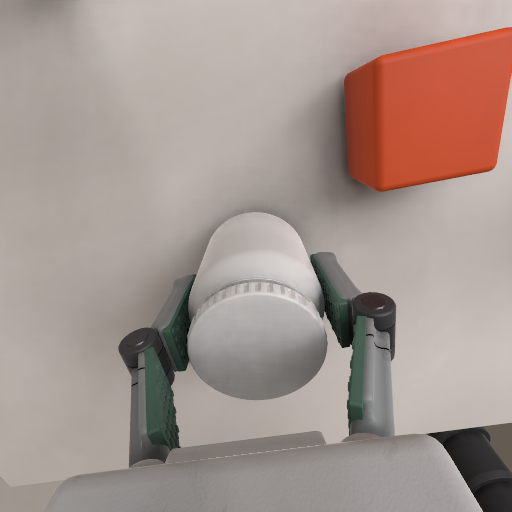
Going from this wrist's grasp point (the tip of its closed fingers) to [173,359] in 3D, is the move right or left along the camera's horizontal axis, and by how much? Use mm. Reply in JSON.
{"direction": "left", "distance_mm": 37}

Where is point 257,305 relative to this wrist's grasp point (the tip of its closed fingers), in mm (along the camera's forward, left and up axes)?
(-55, 0, 1)

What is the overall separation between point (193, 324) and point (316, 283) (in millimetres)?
57

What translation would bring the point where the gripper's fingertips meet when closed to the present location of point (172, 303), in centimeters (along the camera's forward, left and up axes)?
(-2.1, 4.1, -0.4)

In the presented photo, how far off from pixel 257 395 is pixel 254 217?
0.308 feet

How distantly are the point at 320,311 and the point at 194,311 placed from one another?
5.7cm

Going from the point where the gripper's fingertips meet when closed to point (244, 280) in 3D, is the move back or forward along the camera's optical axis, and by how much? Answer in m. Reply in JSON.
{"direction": "back", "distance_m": 0.048}

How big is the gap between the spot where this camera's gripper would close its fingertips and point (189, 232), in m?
0.076

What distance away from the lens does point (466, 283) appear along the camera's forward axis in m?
0.224

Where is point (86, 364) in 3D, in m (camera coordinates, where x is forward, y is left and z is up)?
(0.256, 0.155, -0.099)

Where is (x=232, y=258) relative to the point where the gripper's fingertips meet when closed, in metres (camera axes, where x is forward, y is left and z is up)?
(-0.036, 0.011, 0.018)

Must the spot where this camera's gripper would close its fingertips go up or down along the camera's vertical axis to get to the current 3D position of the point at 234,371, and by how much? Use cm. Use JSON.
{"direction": "down", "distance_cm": 2.8}

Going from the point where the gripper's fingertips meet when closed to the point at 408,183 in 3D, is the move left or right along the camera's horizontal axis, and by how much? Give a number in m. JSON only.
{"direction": "right", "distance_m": 0.076}

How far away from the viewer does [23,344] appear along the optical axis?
24.6 centimetres

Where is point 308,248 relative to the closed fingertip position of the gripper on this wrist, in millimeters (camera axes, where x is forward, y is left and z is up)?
(53, -39, 25)

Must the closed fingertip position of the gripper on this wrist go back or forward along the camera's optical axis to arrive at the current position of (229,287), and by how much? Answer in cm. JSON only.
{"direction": "back", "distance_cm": 5.1}

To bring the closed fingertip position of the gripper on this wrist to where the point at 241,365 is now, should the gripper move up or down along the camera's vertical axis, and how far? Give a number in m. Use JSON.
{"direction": "down", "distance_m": 0.025}

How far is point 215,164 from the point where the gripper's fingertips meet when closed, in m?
0.088

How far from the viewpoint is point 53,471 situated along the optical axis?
32.6cm

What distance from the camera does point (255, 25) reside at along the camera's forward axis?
0.154m
